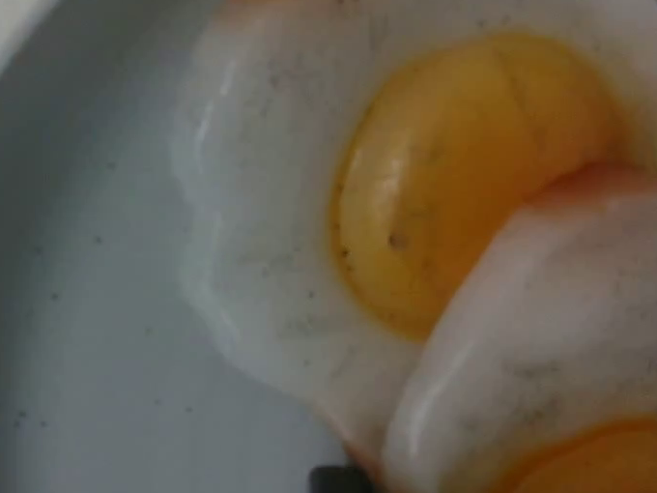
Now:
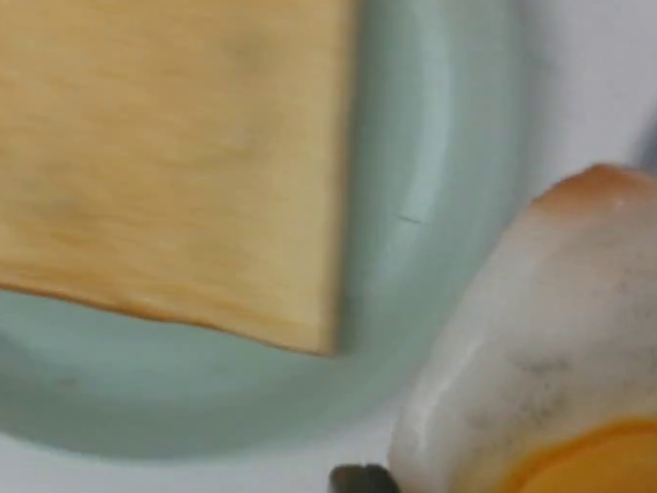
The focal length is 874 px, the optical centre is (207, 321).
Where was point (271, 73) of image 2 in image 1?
out of view
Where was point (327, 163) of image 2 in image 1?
out of view
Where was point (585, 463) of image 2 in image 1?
moved
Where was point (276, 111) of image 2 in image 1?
out of view
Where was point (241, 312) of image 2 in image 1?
out of view
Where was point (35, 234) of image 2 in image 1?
out of view
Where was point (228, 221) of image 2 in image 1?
out of view
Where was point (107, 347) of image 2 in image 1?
out of view
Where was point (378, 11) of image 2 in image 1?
out of view
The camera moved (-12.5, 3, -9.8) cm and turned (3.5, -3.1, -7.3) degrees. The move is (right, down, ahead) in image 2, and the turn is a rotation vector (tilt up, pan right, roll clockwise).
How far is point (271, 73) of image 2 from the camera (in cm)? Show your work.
Same point in image 1: out of view, so can't triangulate
Depth by eye ≈ 19.6 cm
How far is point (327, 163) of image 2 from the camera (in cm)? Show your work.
Same point in image 1: out of view, so can't triangulate
Depth by eye ≈ 20.1 cm
